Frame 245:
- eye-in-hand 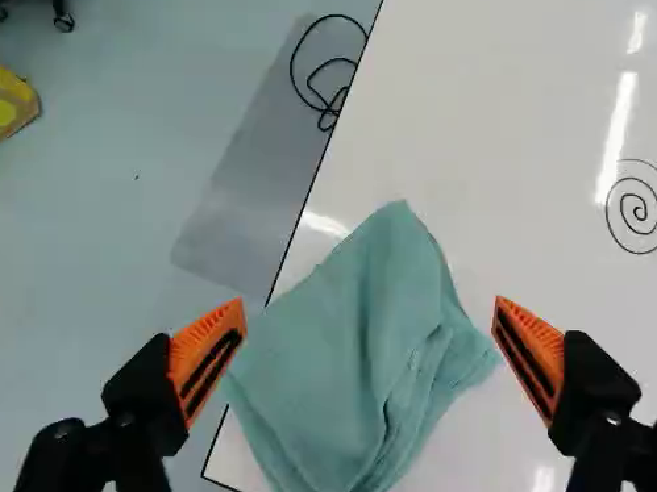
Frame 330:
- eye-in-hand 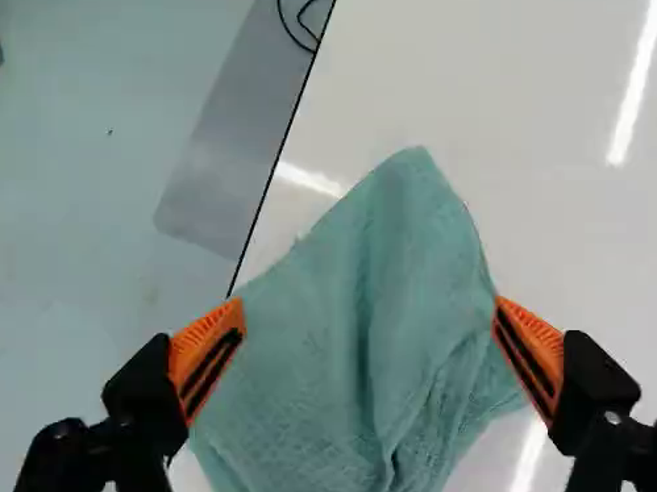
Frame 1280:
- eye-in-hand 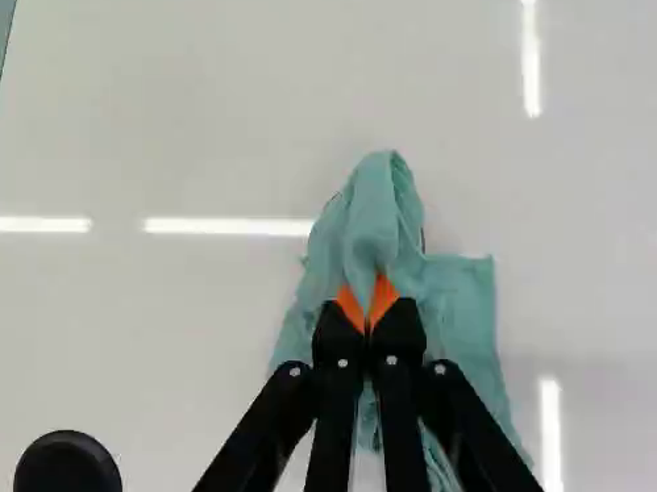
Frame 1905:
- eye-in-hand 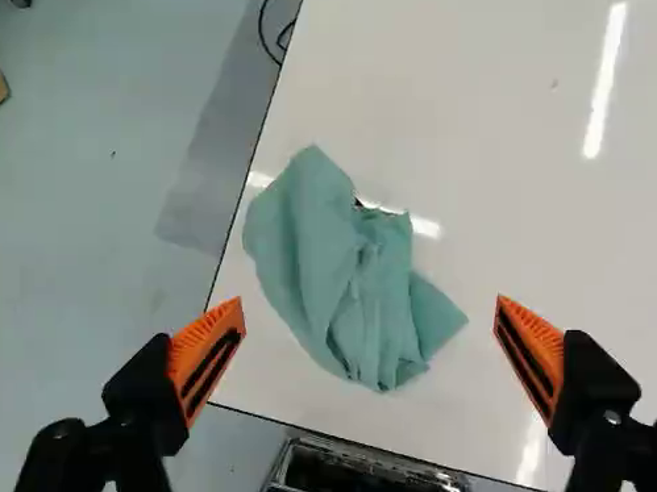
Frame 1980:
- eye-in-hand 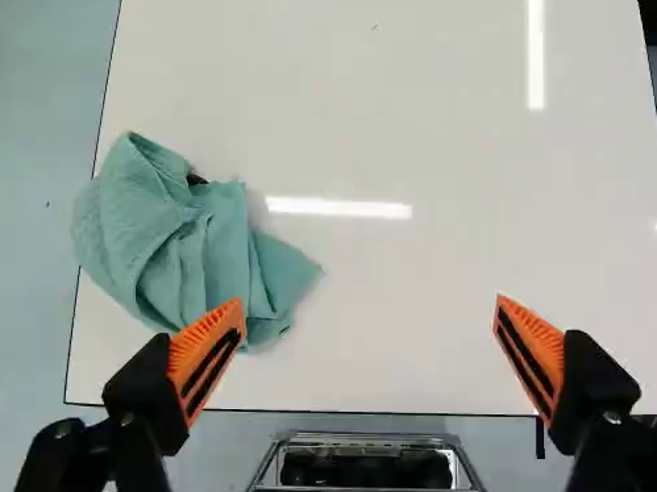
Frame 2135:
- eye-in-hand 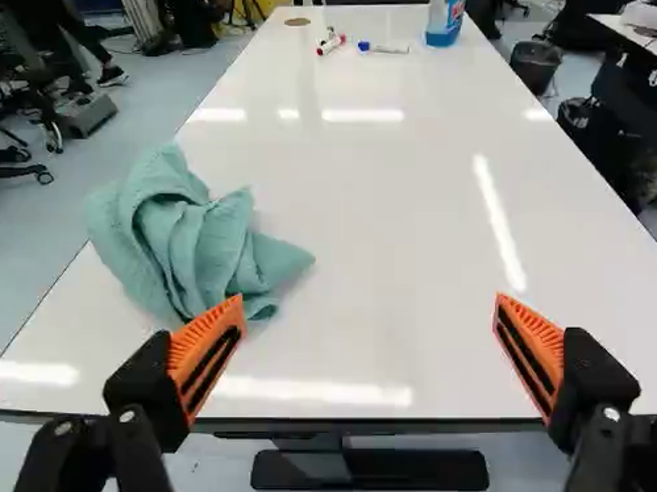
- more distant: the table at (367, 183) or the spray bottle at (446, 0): The spray bottle
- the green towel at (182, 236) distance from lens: 25 cm
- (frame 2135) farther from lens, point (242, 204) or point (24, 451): Point (24, 451)
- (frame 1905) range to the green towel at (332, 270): 25 cm
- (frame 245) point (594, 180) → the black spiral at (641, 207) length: 5 cm
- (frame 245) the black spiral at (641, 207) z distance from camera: 28 cm
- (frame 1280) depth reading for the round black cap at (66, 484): 24 cm
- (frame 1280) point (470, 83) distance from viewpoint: 24 cm
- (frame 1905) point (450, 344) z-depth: 29 cm
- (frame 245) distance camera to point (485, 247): 29 cm
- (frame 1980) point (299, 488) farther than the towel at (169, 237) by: 43 cm
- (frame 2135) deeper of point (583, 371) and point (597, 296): Point (597, 296)
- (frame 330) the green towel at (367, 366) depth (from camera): 18 cm
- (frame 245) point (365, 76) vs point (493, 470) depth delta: 10 cm
